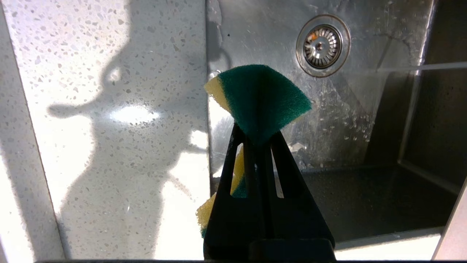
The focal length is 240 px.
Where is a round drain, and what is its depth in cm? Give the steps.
Pixel: (323, 41)
Endpoints: (323, 15), (323, 76)
Span in the image = 76 − 15 = 61 px
Physical span ≈ 11.8 cm
Distance from the camera = focal length × physical span ÷ span in the image = 240 × 11.8 ÷ 61 = 46.4 cm
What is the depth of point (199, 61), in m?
0.222
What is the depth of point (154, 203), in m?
0.251
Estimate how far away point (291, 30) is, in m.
0.459
